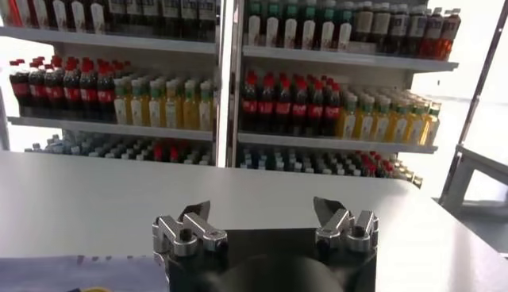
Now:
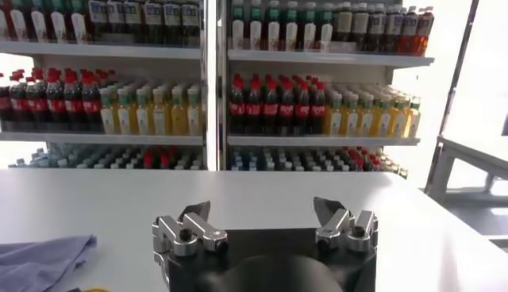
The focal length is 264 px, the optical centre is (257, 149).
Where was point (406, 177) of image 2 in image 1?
[419, 186]
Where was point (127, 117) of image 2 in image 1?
[139, 109]
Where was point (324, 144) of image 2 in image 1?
[336, 147]
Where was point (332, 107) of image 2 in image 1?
[346, 109]
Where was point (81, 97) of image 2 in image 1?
[96, 87]
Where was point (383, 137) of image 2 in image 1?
[398, 143]
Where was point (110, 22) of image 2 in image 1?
[128, 13]
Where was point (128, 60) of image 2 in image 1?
[144, 52]
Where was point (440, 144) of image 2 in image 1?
[459, 154]
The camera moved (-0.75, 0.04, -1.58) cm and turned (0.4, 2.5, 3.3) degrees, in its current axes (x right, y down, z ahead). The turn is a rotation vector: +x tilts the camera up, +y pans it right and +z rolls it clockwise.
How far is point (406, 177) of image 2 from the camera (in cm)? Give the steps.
In image 1: (419, 186)
Lens distortion: small
Without the rotation = (419, 186) rotated by (-0.4, -2.5, -3.3) degrees = (406, 178)
Disparity in y = 178 - 177 = 1 px, too small to triangulate
Depth ≈ 121.8 cm
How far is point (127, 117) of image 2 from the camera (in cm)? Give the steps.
In image 1: (139, 109)
Lens distortion: small
Without the rotation = (139, 109) rotated by (-0.4, -2.5, -3.3) degrees = (123, 117)
Disparity in x = 123 - 127 = -4 px, too small to triangulate
Depth ≈ 109.8 cm
